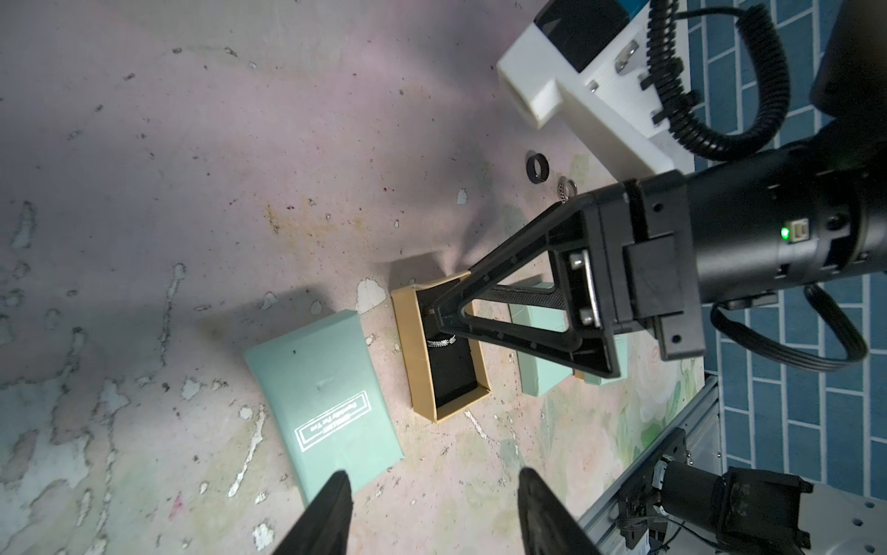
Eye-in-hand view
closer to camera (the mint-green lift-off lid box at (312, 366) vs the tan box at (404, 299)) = mint-green lift-off lid box
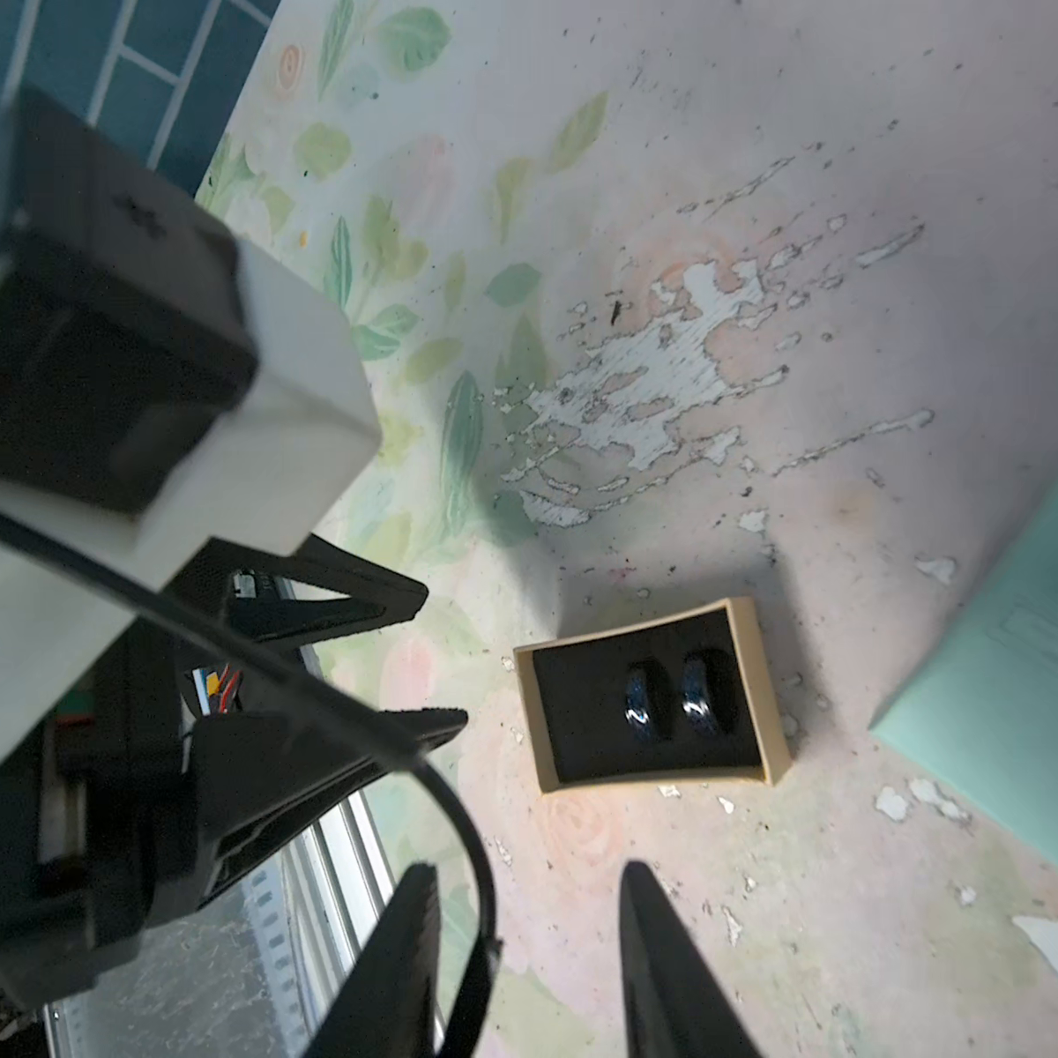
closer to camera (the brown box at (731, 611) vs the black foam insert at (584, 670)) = brown box
